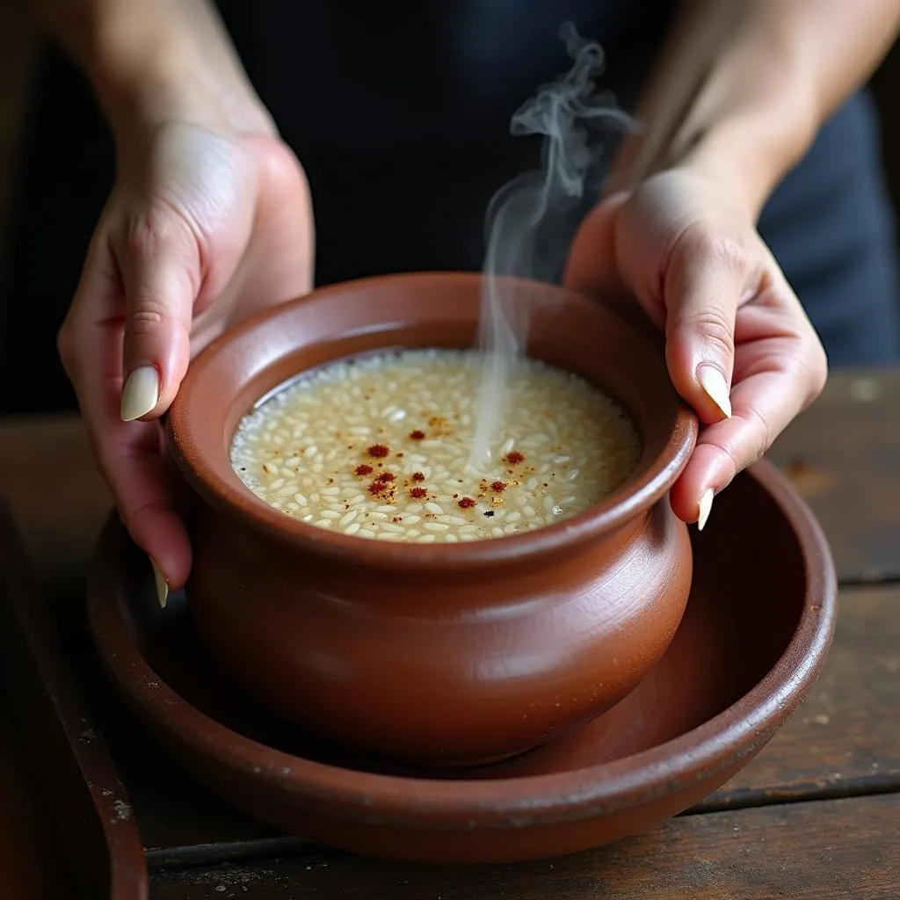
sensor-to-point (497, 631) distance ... 23.0 inches
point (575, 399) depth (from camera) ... 27.6 inches
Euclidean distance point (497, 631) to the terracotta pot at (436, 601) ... 0.9 inches
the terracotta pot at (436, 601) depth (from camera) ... 22.9 inches
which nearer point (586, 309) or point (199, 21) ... point (586, 309)
